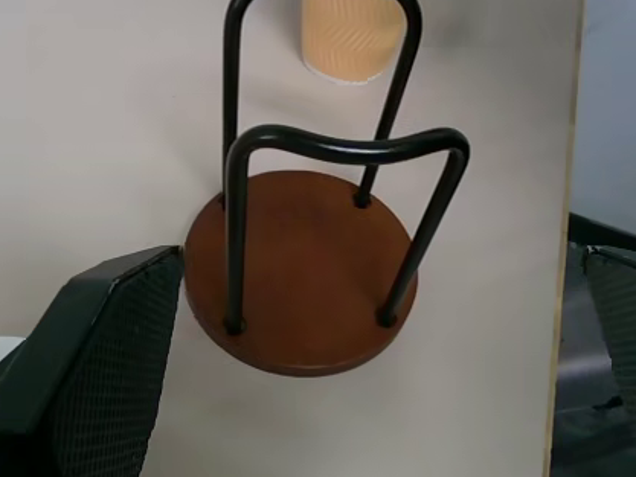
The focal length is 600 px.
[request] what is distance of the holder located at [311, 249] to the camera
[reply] 26.9 cm.
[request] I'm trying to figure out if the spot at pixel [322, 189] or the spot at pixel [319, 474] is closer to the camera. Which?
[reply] The spot at pixel [319, 474].
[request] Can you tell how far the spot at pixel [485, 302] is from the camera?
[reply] 27.4 cm.
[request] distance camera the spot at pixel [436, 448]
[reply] 23.3 cm.
